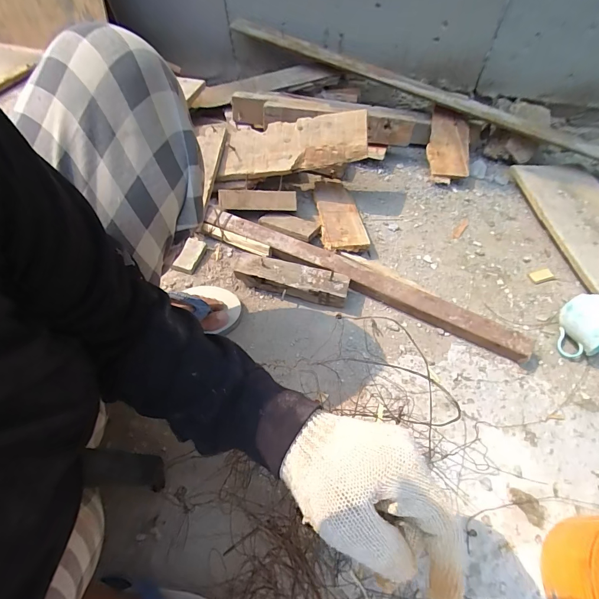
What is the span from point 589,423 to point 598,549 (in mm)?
200

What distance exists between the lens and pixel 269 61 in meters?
0.857

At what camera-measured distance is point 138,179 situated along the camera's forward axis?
289 millimetres

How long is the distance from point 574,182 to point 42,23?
1.325 m

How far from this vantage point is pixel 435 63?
0.735 meters

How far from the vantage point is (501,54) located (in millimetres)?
678

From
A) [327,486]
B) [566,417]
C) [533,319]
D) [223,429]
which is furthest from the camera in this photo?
[533,319]

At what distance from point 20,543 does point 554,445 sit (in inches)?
22.57

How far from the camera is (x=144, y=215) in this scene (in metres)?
0.301

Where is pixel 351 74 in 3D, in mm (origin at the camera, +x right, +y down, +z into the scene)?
(119, -519, 788)

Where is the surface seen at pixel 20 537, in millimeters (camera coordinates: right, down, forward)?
(-125, 107, 153)

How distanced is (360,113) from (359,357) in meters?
0.431

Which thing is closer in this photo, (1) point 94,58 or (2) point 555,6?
(1) point 94,58

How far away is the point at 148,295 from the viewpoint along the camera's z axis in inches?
11.25

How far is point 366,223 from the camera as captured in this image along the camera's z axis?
0.703 m

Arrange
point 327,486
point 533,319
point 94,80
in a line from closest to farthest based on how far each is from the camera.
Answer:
point 327,486
point 94,80
point 533,319

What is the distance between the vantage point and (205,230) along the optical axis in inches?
26.60

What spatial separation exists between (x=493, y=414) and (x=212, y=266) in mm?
526

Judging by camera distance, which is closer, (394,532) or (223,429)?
(394,532)

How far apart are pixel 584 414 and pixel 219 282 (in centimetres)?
60.7

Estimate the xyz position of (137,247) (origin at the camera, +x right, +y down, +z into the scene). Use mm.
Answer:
(-149, -48, 312)

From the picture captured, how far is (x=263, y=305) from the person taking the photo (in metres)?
0.602

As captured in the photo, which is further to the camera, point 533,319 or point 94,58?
point 533,319
